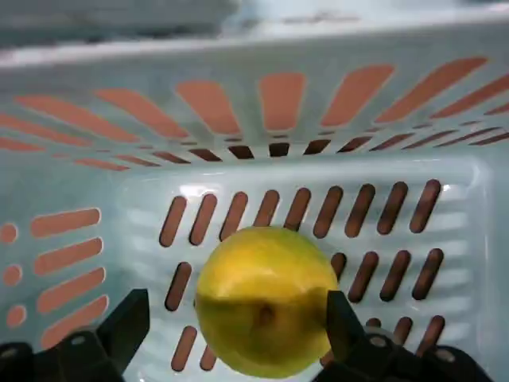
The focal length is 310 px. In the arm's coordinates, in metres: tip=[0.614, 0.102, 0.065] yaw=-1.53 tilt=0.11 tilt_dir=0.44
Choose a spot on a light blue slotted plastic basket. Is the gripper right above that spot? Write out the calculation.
Light blue slotted plastic basket: pixel (117, 129)
Where the gripper would land: (239, 295)
Gap right in the image ≈ -0.035 m
Gap up in the image ≈ 0.074 m
Image right, in the arm's axes = (cos(yaw), sin(yaw)) = (cos(-1.53), sin(-1.53)) = (0.041, -0.999)
Image up, in the arm's axes = (-sin(yaw), cos(yaw)) = (0.999, 0.041)
Move = gap right × image right + gap up × image up = -0.035 × (0.041, -0.999) + 0.074 × (0.999, 0.041) = (0.072, 0.038) m
Target = tip + move = (0.614, 0.102) + (0.072, 0.038) = (0.686, 0.140) m
Distance to move = √(0.072² + 0.038²) = 0.081 m
Lined up (within 0.02 m)? 0.081 ≥ 0.02, so no
